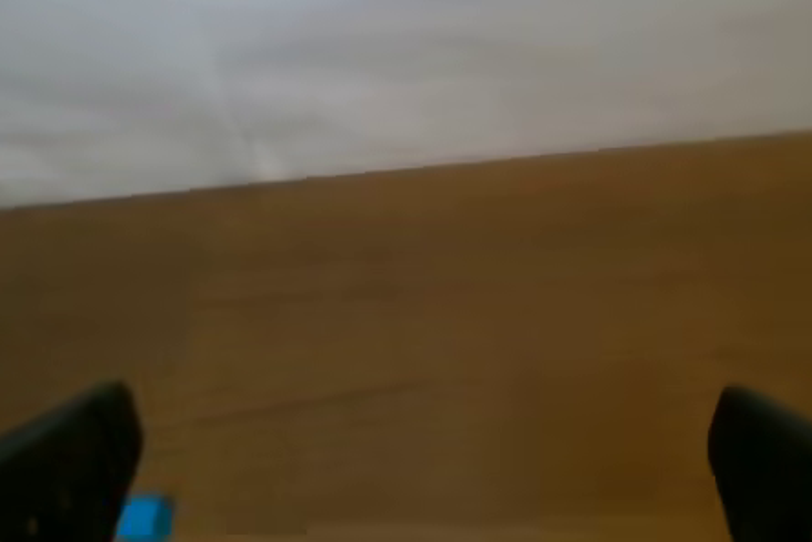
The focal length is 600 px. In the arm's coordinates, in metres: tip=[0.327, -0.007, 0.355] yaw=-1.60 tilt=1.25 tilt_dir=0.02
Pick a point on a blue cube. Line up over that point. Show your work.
Blue cube: at (145, 519)
Spot straight below the gripper: below the image
Offset right in the image ≈ -0.254 m
Offset up in the image ≈ 0.090 m
Image right, in the arm's axes = (cos(yaw), sin(yaw)) = (cos(-1.60), sin(-1.60)) = (-0.029, -1.000)
Image up, in the arm's axes = (-sin(yaw), cos(yaw)) = (1.000, -0.029)
Move = offset right · image right + offset up · image up = -0.254 · (-0.029, -1.000) + 0.090 · (1.000, -0.029) = (0.097, 0.251) m
Target = tip + move = (0.327, -0.007) + (0.097, 0.251) = (0.424, 0.244) m
Distance to move = √(0.097² + 0.251²) = 0.269 m
Lined up to begin with (within 0.02 m)? 0.269 ≥ 0.02, so no
